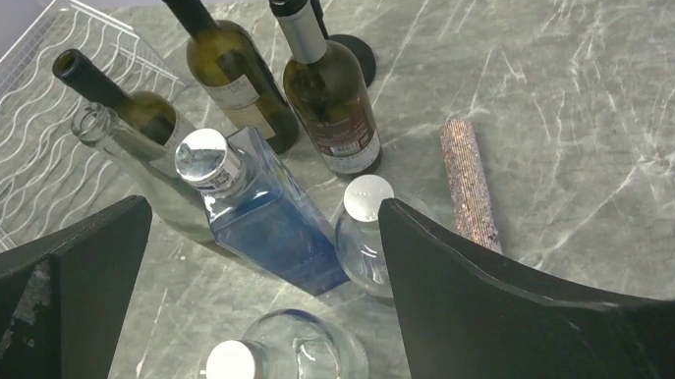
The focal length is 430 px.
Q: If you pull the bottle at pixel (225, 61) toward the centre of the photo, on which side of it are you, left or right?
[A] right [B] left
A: A
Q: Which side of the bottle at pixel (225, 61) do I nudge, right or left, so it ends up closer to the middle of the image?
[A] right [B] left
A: B
